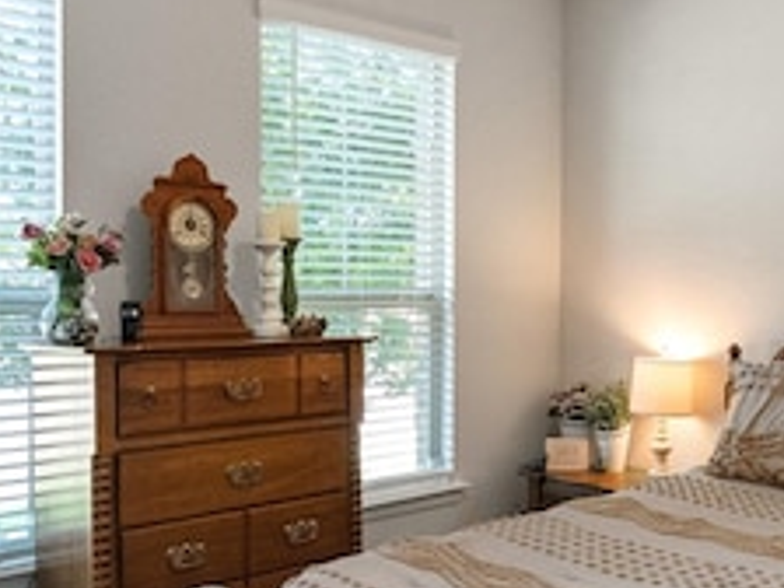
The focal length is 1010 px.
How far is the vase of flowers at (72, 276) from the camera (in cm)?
271.7
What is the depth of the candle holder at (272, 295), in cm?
319.3
